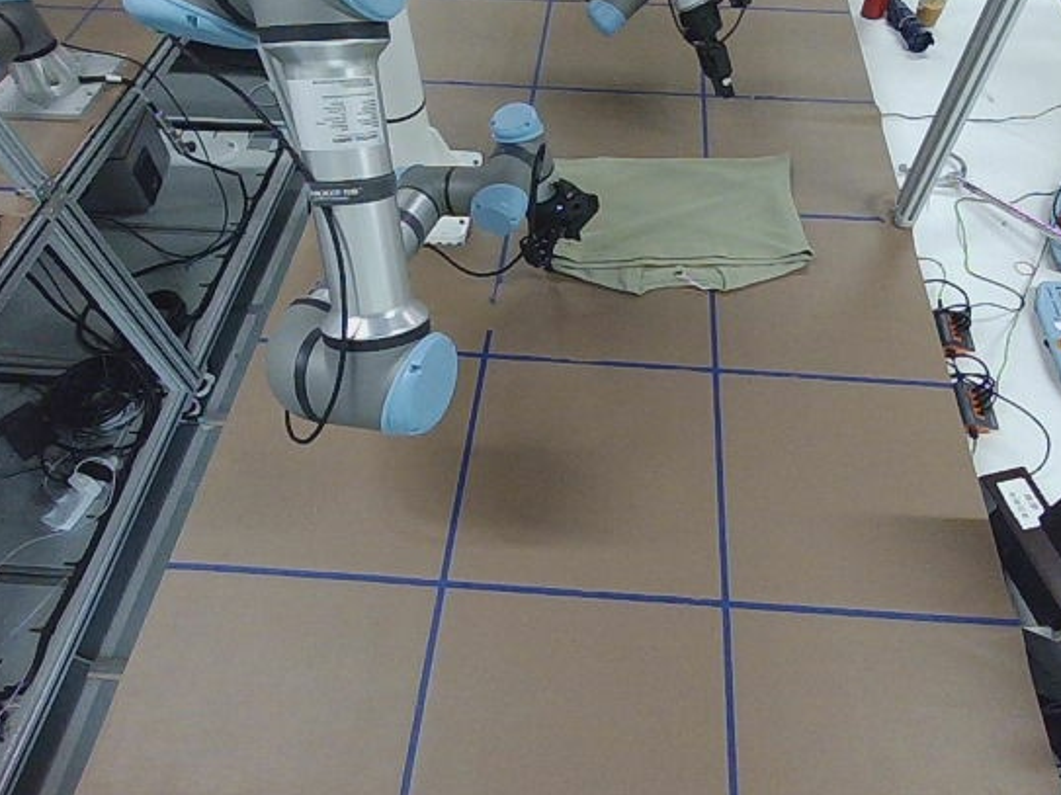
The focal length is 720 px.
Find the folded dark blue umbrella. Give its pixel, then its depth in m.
(915, 36), 1.967 m
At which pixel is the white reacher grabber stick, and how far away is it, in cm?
(952, 178), 167.5 cm
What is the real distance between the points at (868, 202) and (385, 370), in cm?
113.7
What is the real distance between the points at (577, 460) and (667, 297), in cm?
37.7
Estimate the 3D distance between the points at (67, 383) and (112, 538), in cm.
52.5
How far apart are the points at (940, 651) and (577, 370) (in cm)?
67.5
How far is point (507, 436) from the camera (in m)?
1.16
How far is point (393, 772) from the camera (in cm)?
88.7
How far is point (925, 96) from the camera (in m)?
1.86
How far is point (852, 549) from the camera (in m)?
1.05
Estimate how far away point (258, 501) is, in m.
1.09
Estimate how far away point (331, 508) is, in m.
1.09
